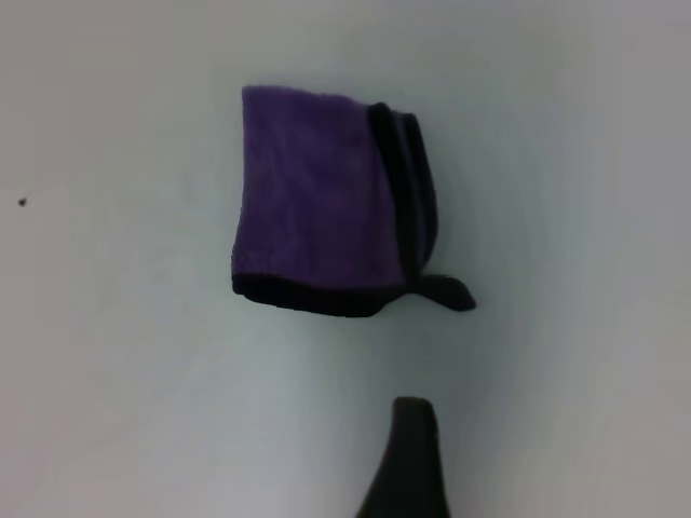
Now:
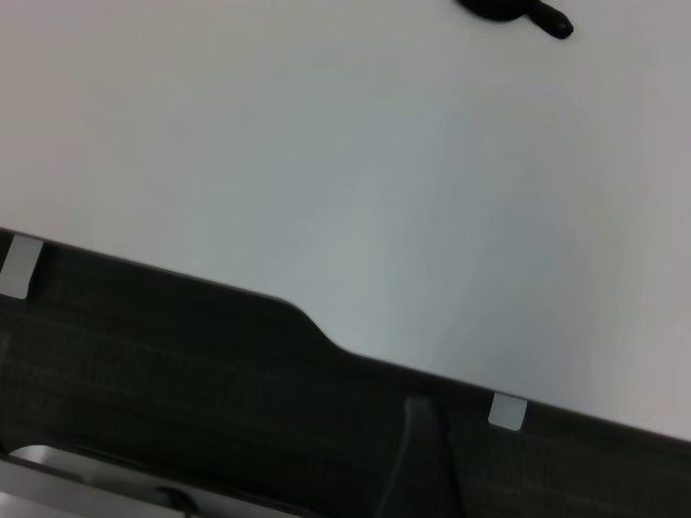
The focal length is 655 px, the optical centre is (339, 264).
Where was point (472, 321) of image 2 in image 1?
out of view
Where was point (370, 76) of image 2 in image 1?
[172, 325]
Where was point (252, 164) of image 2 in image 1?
[17, 478]
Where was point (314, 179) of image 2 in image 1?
[109, 488]
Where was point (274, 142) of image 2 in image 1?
[45, 441]
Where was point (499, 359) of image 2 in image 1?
out of view
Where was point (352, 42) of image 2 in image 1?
[140, 277]
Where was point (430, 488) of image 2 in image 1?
on the gripper
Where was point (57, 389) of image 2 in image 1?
out of view
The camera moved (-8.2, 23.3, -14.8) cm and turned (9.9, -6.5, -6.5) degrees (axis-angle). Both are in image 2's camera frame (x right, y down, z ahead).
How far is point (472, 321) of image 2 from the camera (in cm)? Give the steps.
Match in image 1: out of view, so can't triangulate
Estimated depth ~ 46.9 cm
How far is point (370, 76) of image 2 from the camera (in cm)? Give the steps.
Match in image 1: (172, 325)
Lens distortion: small
Corrected for the turn = (172, 325) rotated by (-9.9, 6.5, 6.5) degrees = (233, 424)
Disparity in y = 424 - 76 = 348 px
Pixels from centre = 424 - 264 = 160 px
Depth = (focal length * move down - pixels from centre * move ahead) / disparity = (655 * 23.3 - 160 * (-14.8)) / 348 = (15261.5 - (-2368)) / 348 = 17629.5 / 348 = 50.7 cm
